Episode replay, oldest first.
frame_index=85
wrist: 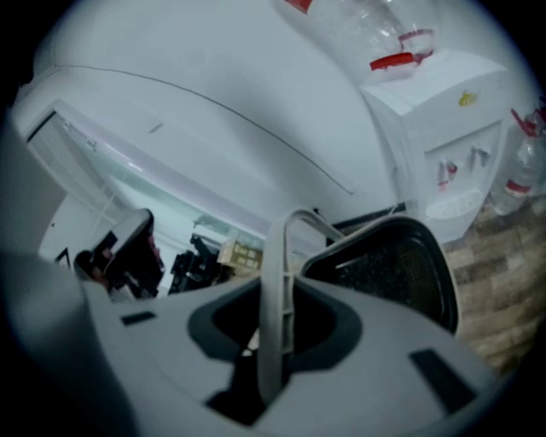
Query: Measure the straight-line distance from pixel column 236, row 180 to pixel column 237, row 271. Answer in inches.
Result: 79.5
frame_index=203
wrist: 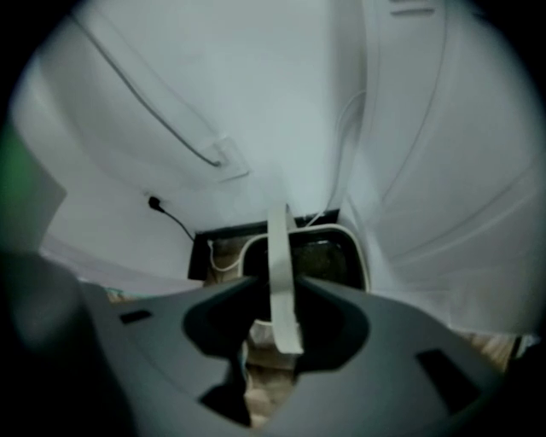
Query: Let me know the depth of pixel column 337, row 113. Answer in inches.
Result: 6.1
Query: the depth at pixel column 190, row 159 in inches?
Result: 8.4
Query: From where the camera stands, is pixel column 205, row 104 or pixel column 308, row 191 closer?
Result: pixel column 205, row 104
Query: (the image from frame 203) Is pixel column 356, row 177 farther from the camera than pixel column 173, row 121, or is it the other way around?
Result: pixel column 356, row 177
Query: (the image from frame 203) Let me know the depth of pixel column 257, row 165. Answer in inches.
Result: 9.5
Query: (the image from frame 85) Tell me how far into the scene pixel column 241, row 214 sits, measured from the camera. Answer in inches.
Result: 24.0
